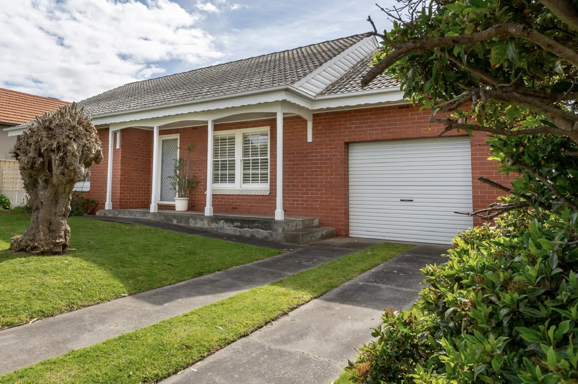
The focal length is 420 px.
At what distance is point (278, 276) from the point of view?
21.7 ft

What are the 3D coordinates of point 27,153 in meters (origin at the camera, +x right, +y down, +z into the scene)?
(-4.39, -0.64, 6.15)

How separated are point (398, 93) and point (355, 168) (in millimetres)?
2217

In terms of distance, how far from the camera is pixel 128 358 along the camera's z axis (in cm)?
337

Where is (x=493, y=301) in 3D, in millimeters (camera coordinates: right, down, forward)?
(619, 336, 1531)

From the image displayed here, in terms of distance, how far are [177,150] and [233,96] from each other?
4.33m

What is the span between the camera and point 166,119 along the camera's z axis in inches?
473

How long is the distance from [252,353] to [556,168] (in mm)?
2736

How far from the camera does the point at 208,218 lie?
10906 millimetres

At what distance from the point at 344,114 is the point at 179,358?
336 inches

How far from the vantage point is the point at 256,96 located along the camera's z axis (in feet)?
33.0

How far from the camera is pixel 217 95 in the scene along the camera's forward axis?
10.9 meters

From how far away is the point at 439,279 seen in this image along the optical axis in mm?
2309

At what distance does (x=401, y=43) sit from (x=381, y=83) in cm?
841

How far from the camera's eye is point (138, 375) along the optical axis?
3135 mm

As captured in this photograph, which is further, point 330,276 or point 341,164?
point 341,164

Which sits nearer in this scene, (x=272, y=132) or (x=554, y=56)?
(x=554, y=56)

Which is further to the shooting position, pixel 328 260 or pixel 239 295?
pixel 328 260

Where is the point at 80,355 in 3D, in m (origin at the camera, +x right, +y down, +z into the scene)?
(-1.78, 1.38, 3.33)

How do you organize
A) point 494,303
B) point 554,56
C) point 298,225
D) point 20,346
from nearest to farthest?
point 494,303
point 554,56
point 20,346
point 298,225

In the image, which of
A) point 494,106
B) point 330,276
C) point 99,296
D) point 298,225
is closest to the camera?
point 494,106

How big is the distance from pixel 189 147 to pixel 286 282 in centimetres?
826

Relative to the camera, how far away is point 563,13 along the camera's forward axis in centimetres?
146
